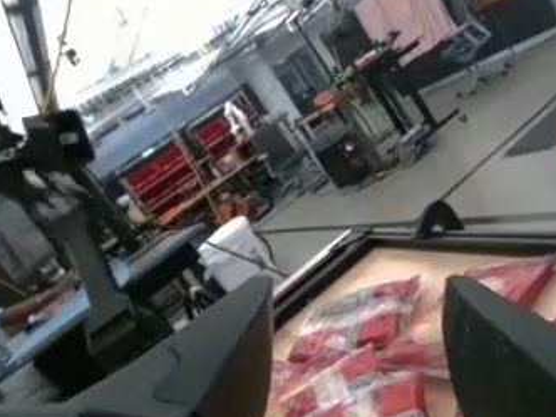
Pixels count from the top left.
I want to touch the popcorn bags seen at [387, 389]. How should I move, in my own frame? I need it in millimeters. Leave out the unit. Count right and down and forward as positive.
50, 229, 254
